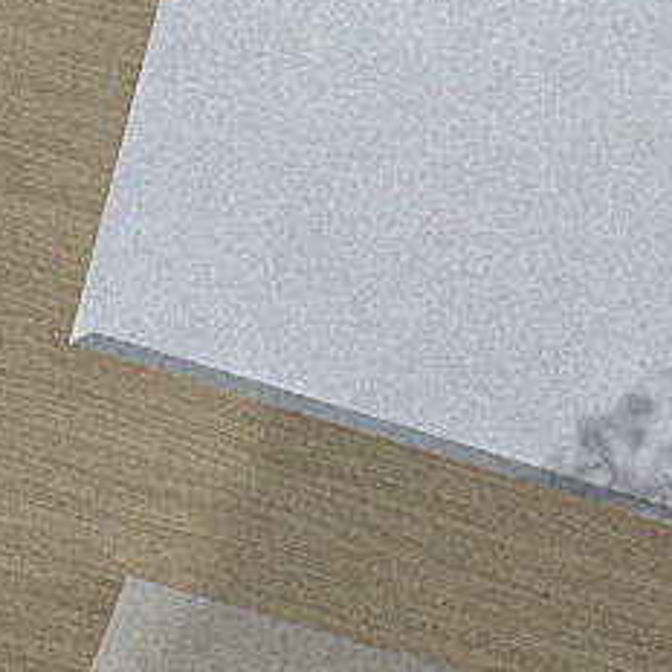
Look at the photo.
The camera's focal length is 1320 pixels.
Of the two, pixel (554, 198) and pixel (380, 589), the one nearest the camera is pixel (554, 198).
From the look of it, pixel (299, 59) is 10.5 cm from the camera.
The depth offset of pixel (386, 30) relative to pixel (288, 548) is -67.0 cm.
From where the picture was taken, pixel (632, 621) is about 78.6 cm away.
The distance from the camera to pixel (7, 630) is 78.0 cm.
